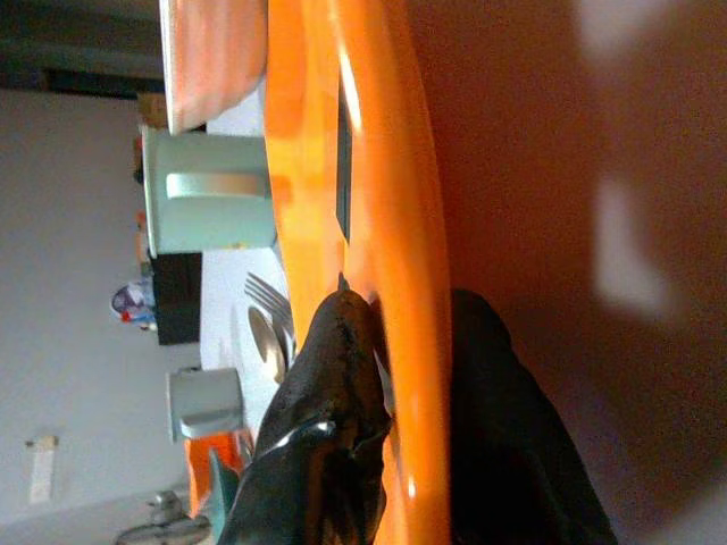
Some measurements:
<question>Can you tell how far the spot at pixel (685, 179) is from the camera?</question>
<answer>7.0 cm.</answer>
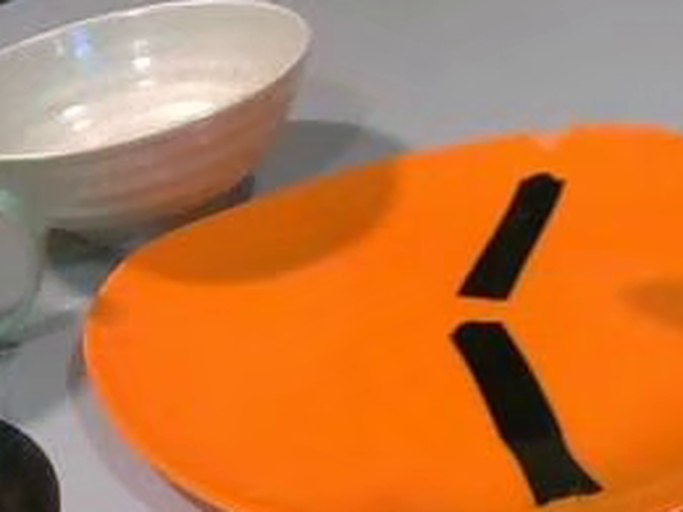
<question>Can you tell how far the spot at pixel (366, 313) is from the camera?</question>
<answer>36.6 cm.</answer>
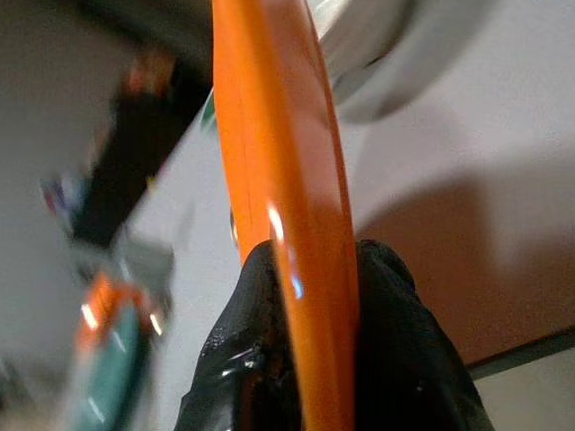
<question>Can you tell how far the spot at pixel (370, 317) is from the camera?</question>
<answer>6.8 cm.</answer>
